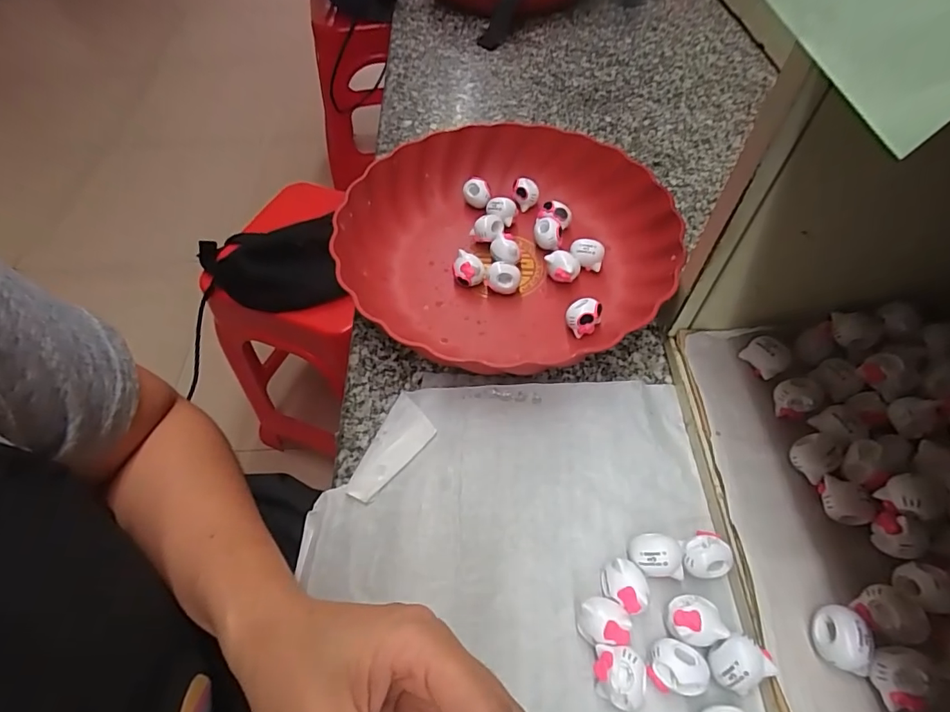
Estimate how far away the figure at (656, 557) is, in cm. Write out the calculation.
Edge pixels: (627, 556), (682, 556)
Physical size ~ 2.9 cm
Size in pixels = 682 - 627 = 55 px
Focal length ~ 490 px
Depth = focal length * physical size / size in pixels = 490 * 2.9 / 55 = 25.8 cm
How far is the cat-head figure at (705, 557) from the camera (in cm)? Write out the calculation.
Edge pixels: (682, 557), (733, 556)
Physical size ~ 2.6 cm
Size in pixels = sqrt((733 - 682)**2 + (557 - 556)**2) = 51 px
Depth = focal length * physical size / size in pixels = 490 * 2.6 / 51 = 25.0 cm
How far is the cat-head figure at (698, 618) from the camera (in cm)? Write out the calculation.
Edge pixels: (668, 629), (728, 629)
Physical size ~ 2.9 cm
Size in pixels = 728 - 668 = 60 px
Depth = focal length * physical size / size in pixels = 490 * 2.9 / 60 = 23.7 cm
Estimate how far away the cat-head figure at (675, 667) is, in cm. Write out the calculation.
Edge pixels: (648, 670), (709, 670)
Physical size ~ 2.9 cm
Size in pixels = 709 - 648 = 61 px
Depth = focal length * physical size / size in pixels = 490 * 2.9 / 61 = 23.3 cm
